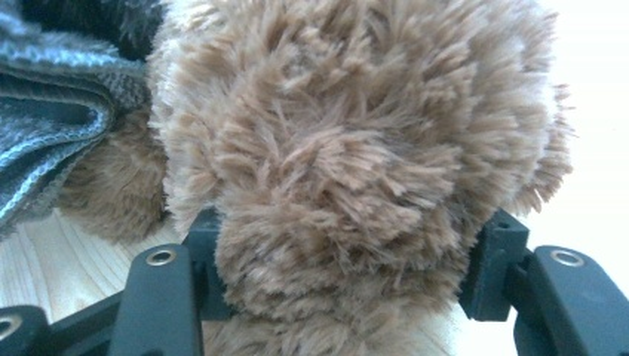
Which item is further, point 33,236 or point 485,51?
point 33,236

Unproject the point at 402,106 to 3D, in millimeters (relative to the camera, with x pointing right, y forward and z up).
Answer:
(19, 68, 15)

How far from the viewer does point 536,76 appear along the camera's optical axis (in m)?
0.070

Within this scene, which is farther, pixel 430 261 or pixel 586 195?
pixel 586 195

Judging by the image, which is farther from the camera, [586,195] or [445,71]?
[586,195]

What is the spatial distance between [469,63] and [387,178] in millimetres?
30

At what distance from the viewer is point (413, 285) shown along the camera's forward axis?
0.077 meters

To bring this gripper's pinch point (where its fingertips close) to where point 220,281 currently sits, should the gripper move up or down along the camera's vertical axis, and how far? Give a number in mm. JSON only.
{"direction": "down", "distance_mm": 19}

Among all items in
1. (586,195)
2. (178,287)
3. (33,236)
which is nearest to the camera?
(178,287)

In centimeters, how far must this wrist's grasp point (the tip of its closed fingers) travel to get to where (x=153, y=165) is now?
8.5

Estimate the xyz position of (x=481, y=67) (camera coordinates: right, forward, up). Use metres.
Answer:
(0.035, 0.068, 0.023)

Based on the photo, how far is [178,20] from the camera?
0.267 feet

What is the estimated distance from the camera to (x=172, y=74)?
7.8cm

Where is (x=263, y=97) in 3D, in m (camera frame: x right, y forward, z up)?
(-0.011, 0.071, 0.018)

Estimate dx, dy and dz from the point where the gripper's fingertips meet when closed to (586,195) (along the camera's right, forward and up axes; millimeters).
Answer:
(109, 26, -1)

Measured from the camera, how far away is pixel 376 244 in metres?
0.070

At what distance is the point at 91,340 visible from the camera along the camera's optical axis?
0.207ft

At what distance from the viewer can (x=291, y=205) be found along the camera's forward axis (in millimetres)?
71

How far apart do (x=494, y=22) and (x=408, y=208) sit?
0.043m

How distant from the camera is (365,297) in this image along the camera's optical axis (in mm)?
76

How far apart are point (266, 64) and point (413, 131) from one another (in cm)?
3.5

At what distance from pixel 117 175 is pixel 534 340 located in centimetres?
16.2

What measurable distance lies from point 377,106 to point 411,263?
36mm

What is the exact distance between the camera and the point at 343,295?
3.01 inches

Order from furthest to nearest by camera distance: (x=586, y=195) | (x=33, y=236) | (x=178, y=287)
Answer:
(x=33, y=236), (x=586, y=195), (x=178, y=287)

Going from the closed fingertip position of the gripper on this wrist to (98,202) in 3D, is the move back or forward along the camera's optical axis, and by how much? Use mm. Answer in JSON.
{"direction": "forward", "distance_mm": 44}

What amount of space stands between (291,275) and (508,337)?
76 millimetres
